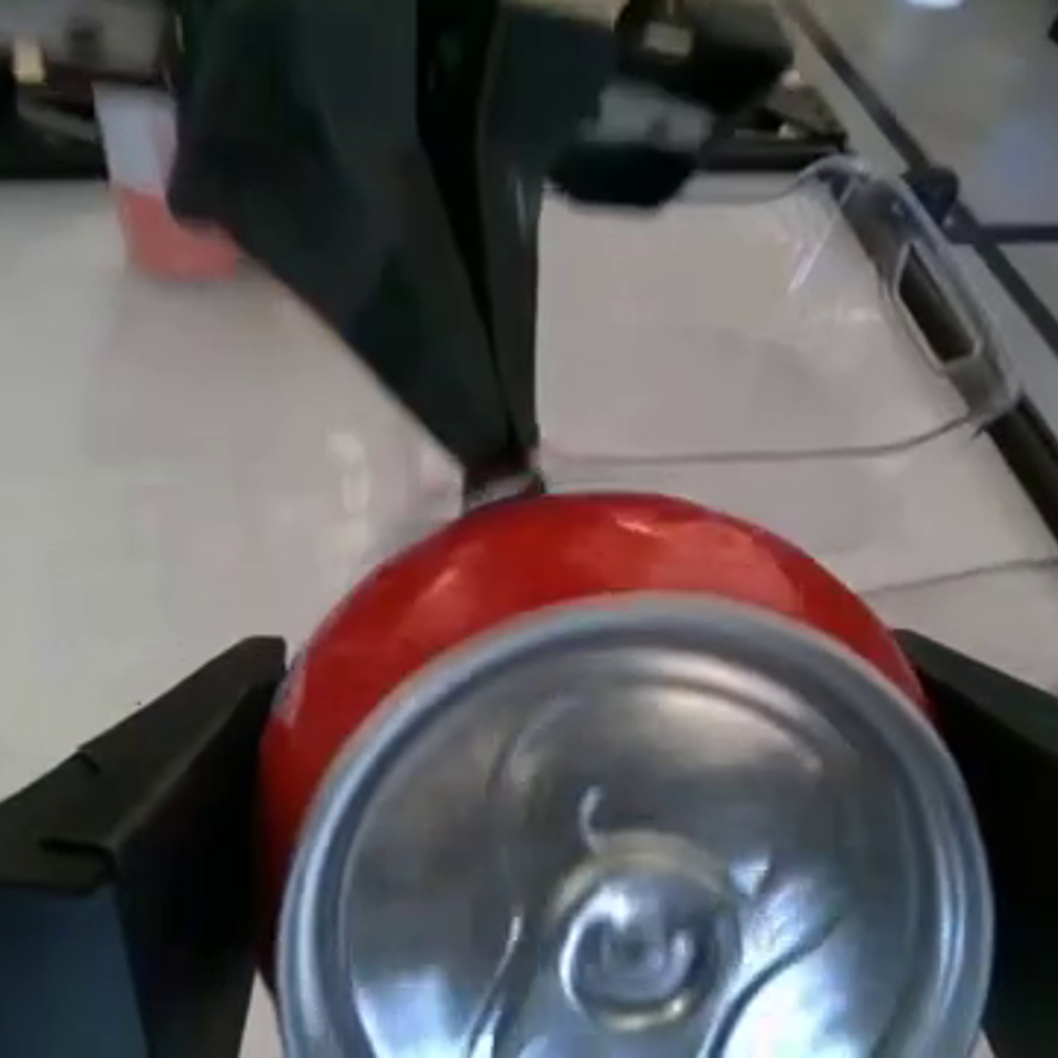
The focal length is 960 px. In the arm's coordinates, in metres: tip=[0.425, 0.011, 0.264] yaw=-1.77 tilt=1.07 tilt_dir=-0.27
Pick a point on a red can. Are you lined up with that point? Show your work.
Red can: at (612, 792)
Going straight down, the gripper lands at: (608, 688)
Error right in the picture ≈ -0.006 m
Error up in the picture ≈ -0.025 m
Picture right, in the arm's axes = (cos(yaw), sin(yaw)) = (cos(-1.77), sin(-1.77)) = (-0.198, -0.980)
Picture up, in the arm's axes = (-sin(yaw), cos(yaw)) = (0.980, -0.198)
Move = error right × picture right + error up × picture up = -0.006 × (-0.198, -0.980) + (-0.025) × (0.980, -0.198) = (-0.023, 0.011) m
Goal = tip + move = (0.425, 0.011) + (-0.023, 0.011) = (0.402, 0.022) m
Length of the move = √((-0.023)² + 0.011²) = 0.025 m
Lined up (within 0.02 m)? 0.025 ≥ 0.02, so no
